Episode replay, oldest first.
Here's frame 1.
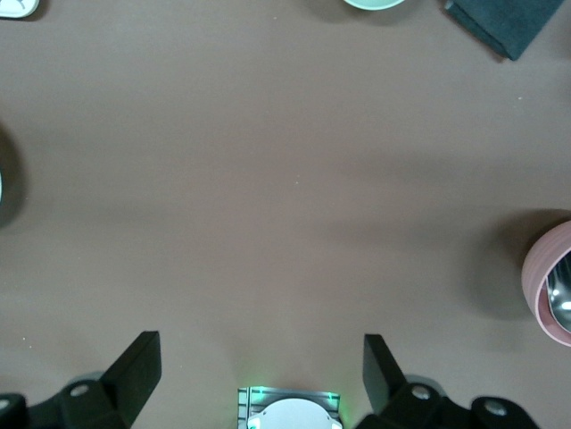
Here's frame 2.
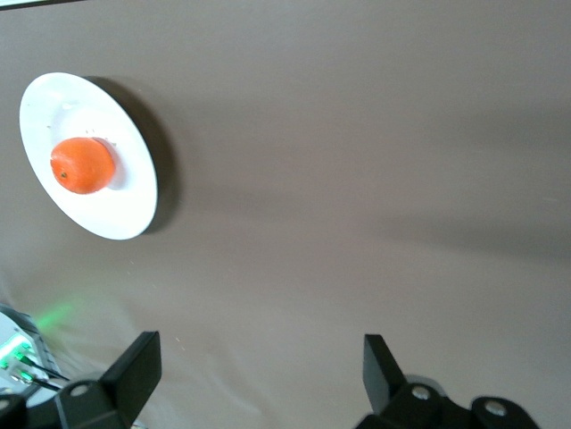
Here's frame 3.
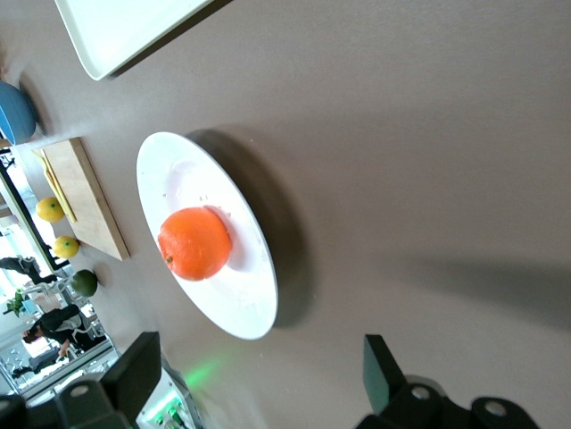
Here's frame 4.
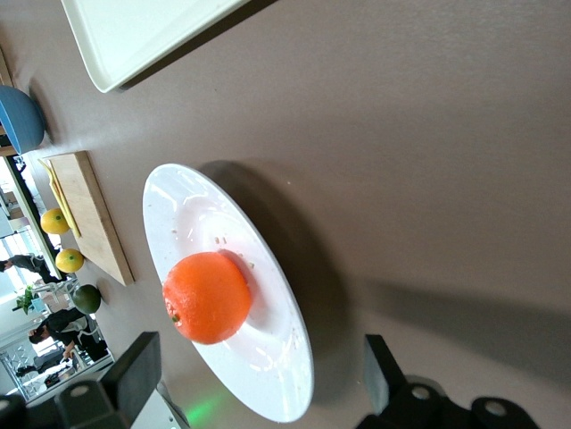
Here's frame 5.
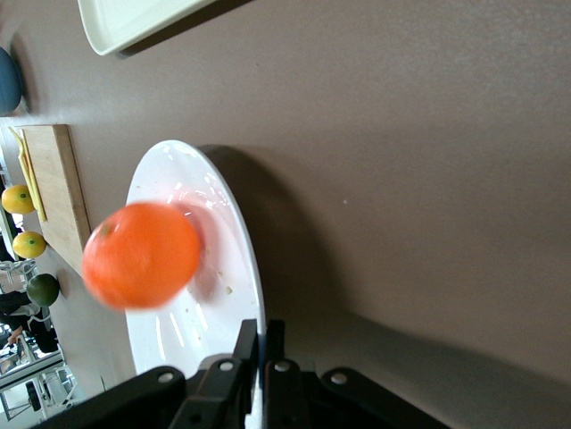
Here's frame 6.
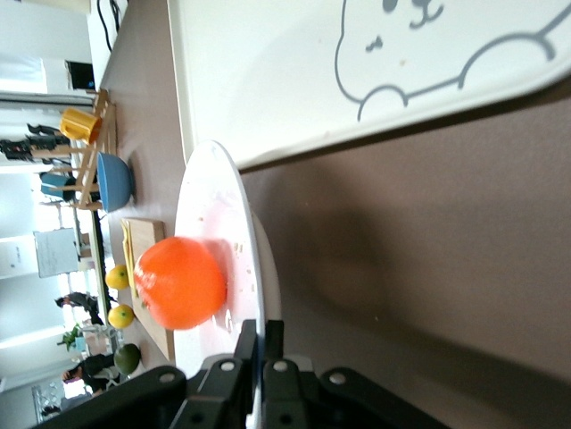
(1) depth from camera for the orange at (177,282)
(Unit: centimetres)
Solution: 23.7
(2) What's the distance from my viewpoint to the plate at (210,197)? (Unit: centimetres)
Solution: 25.0
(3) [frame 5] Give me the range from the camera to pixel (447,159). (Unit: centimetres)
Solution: 12.0
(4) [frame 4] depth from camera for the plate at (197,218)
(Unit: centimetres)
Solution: 29.5
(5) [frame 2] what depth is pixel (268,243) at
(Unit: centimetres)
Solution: 43.7
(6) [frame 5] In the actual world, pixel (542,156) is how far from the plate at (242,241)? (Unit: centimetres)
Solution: 11.2
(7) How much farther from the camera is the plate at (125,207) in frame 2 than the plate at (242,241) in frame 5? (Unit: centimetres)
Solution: 33.8
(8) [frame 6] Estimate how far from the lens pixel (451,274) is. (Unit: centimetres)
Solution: 15.0
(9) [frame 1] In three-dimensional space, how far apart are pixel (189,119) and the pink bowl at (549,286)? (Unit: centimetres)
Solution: 55.7
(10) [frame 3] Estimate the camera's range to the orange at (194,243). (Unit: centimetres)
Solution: 31.8
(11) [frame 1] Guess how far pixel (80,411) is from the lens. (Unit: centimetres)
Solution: 9.6
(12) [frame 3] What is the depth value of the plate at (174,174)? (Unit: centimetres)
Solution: 35.7
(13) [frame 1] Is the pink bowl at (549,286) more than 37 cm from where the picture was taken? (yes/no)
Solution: Yes.
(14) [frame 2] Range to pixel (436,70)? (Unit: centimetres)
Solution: 28.9
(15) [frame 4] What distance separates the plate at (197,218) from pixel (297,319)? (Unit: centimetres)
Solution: 14.0
